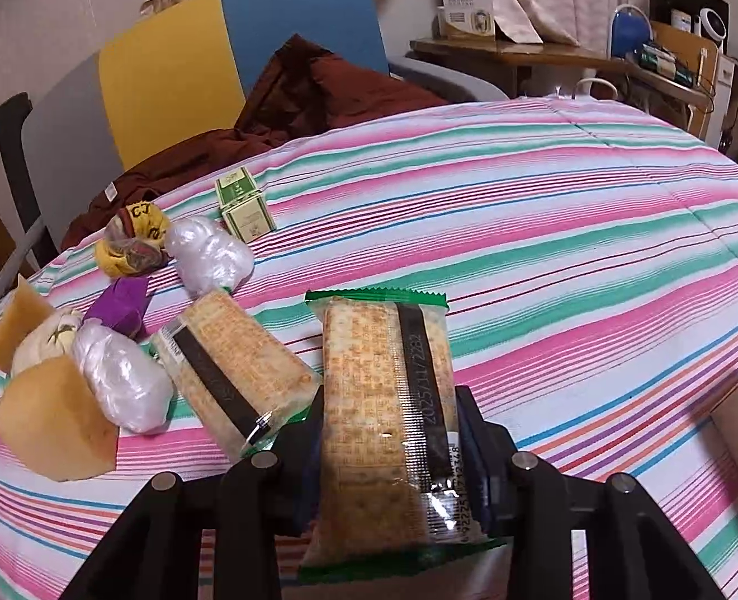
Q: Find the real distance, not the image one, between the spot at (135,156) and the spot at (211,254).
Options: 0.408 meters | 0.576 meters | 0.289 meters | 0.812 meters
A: 0.812 meters
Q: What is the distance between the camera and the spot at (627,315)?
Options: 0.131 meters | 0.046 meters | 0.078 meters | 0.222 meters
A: 0.131 meters
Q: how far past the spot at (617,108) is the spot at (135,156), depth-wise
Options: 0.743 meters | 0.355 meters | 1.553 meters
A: 0.355 meters
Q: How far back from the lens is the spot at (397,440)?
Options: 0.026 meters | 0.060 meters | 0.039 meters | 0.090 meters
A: 0.090 meters
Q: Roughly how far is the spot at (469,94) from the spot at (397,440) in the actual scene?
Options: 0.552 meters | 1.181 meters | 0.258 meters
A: 0.552 meters
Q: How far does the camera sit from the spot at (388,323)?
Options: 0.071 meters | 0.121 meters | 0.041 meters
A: 0.121 meters
